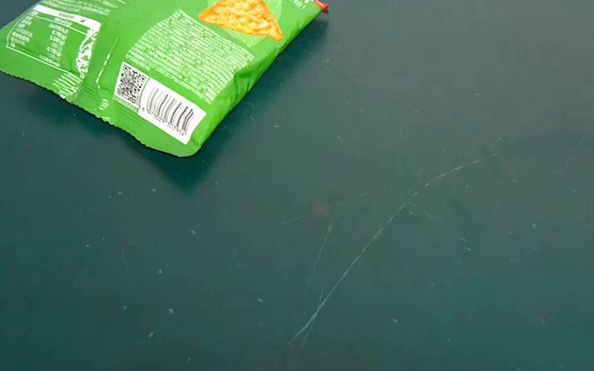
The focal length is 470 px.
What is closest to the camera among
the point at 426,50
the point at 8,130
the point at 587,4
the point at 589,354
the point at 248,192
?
the point at 589,354

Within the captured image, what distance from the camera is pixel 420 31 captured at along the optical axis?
0.292 meters

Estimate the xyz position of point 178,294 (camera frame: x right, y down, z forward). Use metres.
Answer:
(-0.045, 0.040, 0.179)

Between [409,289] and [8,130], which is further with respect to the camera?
[8,130]

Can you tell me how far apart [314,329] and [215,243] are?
0.175 ft

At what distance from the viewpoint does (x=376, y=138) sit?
0.764ft

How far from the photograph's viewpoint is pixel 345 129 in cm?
23.6

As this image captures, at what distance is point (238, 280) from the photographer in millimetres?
183

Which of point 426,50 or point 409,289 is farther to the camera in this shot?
point 426,50

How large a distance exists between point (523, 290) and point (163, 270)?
5.65 inches

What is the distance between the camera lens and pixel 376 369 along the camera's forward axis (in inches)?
6.38

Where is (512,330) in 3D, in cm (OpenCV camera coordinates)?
(8.2, 5.2, 17.2)

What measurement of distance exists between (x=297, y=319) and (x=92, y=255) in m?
0.086

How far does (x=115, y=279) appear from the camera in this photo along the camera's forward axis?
0.600 feet

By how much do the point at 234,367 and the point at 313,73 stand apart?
158mm

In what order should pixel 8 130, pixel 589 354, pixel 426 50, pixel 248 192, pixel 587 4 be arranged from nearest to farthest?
pixel 589 354 → pixel 248 192 → pixel 8 130 → pixel 426 50 → pixel 587 4

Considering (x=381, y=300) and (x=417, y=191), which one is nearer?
(x=381, y=300)

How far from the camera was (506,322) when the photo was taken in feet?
0.570

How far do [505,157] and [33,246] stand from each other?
21.3cm

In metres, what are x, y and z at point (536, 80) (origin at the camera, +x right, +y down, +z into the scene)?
(0.135, -0.054, 0.265)

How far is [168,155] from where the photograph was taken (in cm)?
22.3

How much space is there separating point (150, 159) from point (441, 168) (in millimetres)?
136

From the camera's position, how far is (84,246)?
0.192m
